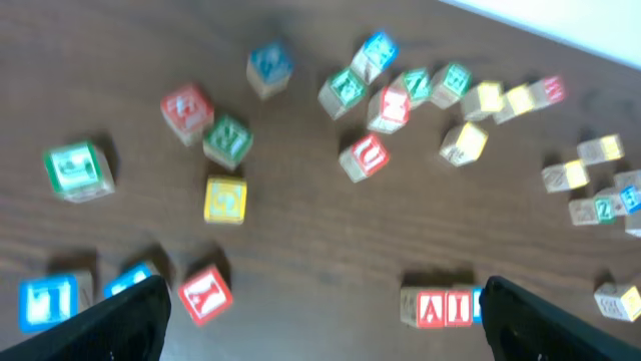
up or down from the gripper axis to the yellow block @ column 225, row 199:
Down.
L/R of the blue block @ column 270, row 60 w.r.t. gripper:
Left.
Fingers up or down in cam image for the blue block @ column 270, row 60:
Up.
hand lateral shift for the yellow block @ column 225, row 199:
0.08 metres left.
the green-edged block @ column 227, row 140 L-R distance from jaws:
0.08 metres left.
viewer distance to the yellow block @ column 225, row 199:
0.25 metres.
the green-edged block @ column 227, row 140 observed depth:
0.26 metres.
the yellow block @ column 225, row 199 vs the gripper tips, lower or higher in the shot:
Higher.
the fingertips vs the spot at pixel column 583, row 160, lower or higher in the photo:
Lower.
